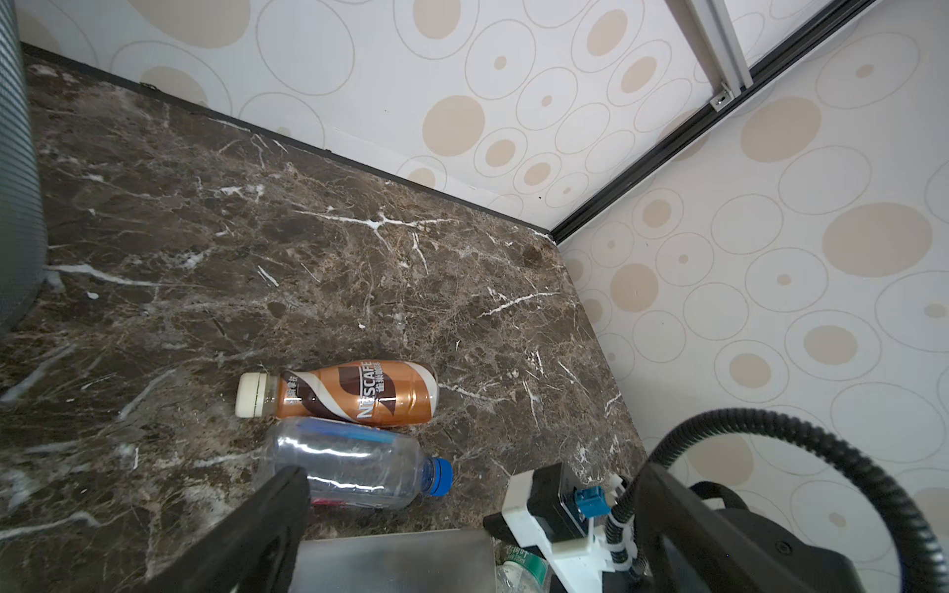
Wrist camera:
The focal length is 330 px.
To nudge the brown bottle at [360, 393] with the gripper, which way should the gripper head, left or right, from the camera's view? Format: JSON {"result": "left"}
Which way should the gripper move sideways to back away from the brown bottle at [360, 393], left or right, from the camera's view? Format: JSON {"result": "right"}
